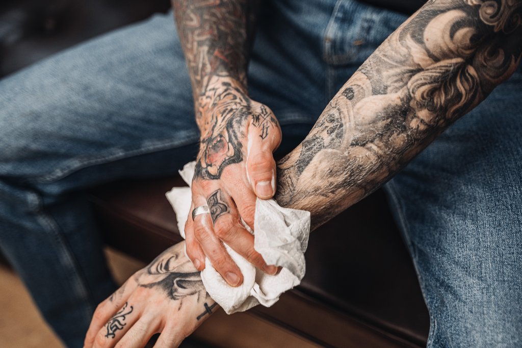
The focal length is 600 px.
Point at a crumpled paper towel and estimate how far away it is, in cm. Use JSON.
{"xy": [267, 242], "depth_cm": 52.5}
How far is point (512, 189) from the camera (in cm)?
58.7
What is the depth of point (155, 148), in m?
0.761
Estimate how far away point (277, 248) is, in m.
0.523
